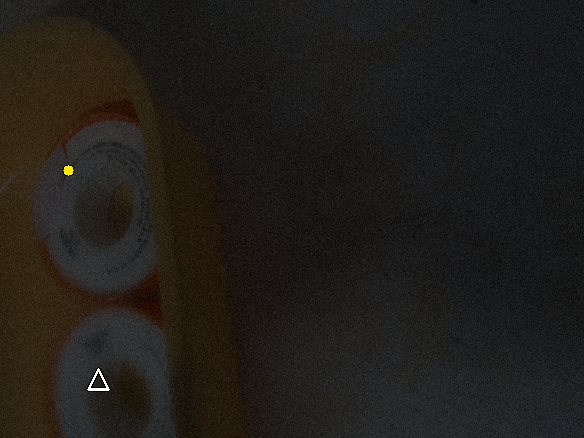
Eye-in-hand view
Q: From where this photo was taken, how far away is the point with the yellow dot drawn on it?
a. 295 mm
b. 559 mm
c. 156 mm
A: c
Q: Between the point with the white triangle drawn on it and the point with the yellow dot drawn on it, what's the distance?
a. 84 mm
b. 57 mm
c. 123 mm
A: a
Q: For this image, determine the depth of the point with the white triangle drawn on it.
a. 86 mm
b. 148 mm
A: b
